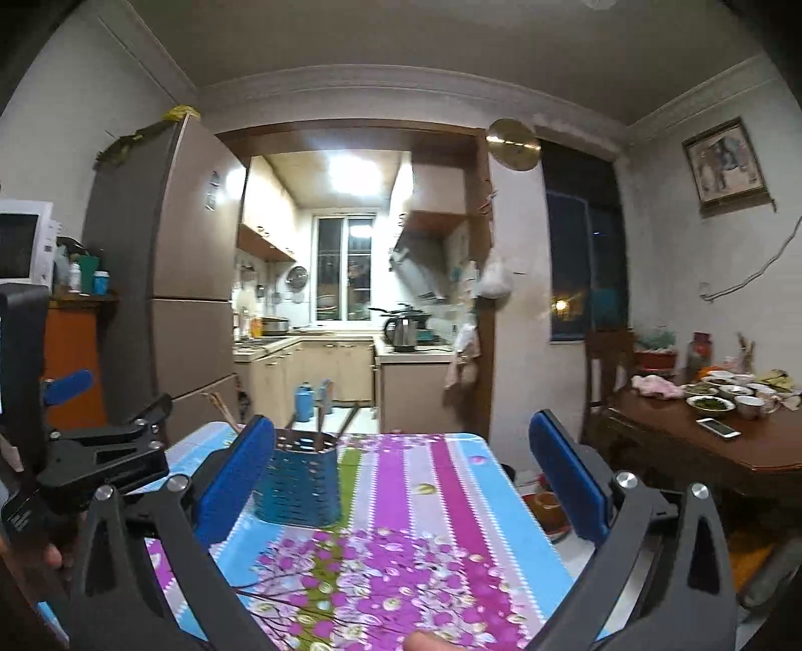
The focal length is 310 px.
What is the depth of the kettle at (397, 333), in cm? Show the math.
True span: about 21.8 cm
Opposite edges: (383, 333), (416, 333)
Apparent span = 416 - 383 = 33 px
Depth = focal length * true span / apparent span = 310 * 21.8 / 33 = 204.8 cm
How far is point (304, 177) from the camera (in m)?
2.579
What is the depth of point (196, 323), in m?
0.999
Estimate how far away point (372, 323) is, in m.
3.779
